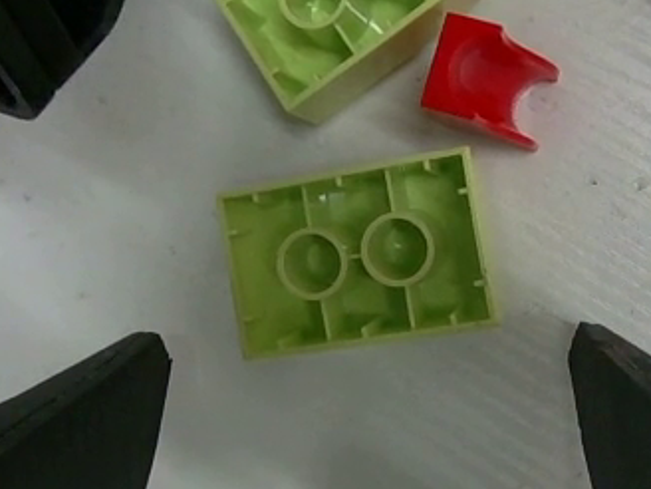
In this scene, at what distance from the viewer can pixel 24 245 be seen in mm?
184

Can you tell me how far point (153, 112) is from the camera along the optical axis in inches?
6.85

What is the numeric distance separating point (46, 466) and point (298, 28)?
0.083 metres

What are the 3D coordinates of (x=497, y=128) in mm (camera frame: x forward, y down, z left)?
(135, -20, -30)

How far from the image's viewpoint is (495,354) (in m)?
0.155

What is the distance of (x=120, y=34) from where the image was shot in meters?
0.176

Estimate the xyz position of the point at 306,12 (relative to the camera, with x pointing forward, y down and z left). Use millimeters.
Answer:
(145, -42, 3)

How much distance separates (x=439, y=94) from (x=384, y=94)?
3.4 centimetres

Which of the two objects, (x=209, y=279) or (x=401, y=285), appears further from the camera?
(x=209, y=279)

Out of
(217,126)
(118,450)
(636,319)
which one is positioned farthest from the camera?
(217,126)

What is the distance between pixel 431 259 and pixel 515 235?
0.026m

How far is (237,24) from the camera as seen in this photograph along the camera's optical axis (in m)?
0.142

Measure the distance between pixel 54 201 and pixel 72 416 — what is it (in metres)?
0.083

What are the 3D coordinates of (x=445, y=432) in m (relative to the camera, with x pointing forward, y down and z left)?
(0.158, 0.038, -0.025)

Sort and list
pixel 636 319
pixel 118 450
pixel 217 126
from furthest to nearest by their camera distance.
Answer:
pixel 217 126 → pixel 636 319 → pixel 118 450

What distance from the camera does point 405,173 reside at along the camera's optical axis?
140 mm

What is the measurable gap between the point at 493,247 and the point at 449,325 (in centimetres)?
2.7

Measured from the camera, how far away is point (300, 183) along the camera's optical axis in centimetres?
14.1

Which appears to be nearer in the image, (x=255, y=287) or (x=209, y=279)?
(x=255, y=287)

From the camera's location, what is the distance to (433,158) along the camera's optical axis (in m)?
0.133

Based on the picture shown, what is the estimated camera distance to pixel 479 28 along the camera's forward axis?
0.123 metres

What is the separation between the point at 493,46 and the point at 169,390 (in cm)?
10.1

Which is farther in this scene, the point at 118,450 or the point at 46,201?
the point at 46,201
